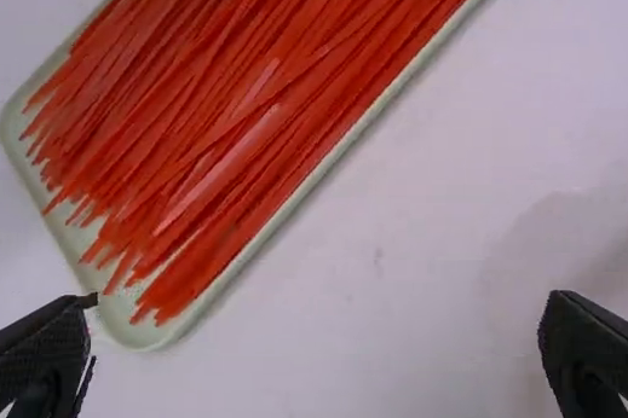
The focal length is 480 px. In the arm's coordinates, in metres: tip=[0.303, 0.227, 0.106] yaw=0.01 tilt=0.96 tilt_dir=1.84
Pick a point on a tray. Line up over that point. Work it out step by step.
Tray: at (115, 309)
Where the gripper would land: (429, 355)
Offset right in the image ≈ -0.179 m
Offset up in the image ≈ 0.029 m
Image right, in the arm's axes = (cos(yaw), sin(yaw)) = (cos(0.01), sin(0.01)) = (1.000, 0.010)
Image up, in the arm's axes = (-sin(yaw), cos(yaw)) = (-0.010, 1.000)
Move = offset right × image right + offset up × image up = -0.179 × (1.000, 0.010) + 0.029 × (-0.010, 1.000) = (-0.179, 0.027) m
New position = tip + move = (0.303, 0.227) + (-0.179, 0.027) = (0.124, 0.254) m
Distance to move = √((-0.179)² + 0.027²) = 0.181 m
Lined up already (within 0.02 m)? 0.181 ≥ 0.02, so no
